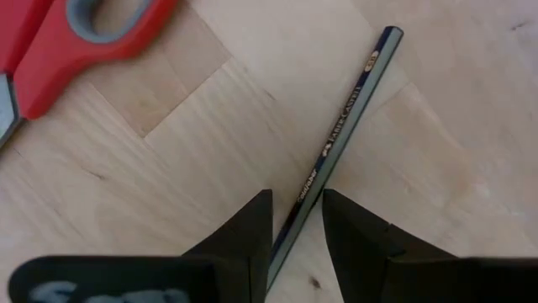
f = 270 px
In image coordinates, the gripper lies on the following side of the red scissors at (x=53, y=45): right.
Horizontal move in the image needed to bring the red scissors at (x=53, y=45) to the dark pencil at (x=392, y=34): right.
